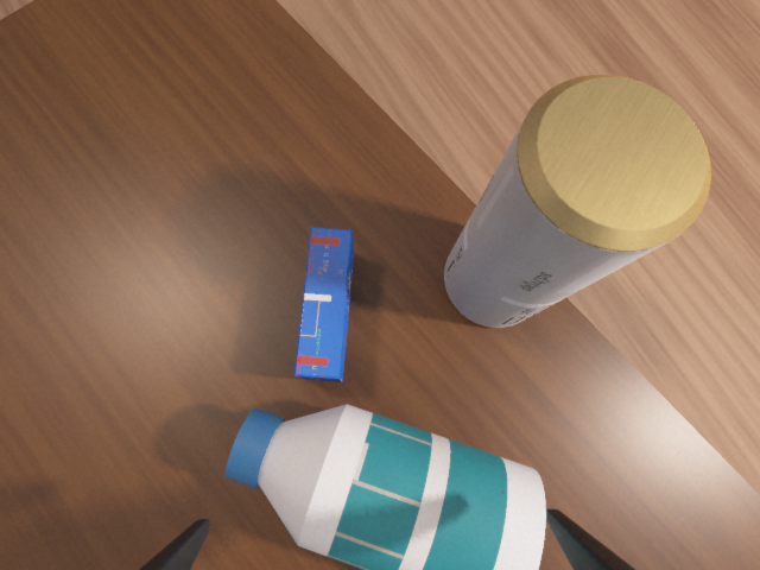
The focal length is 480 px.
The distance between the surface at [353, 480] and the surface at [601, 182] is 13.0 centimeters.
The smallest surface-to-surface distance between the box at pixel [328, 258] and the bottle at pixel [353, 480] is 1.1 centimeters.
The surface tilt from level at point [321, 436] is 47 deg.
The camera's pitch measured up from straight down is 14 deg.
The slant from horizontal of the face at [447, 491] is 23 deg.
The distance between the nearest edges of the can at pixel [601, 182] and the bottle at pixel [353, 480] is 5.9 centimeters.
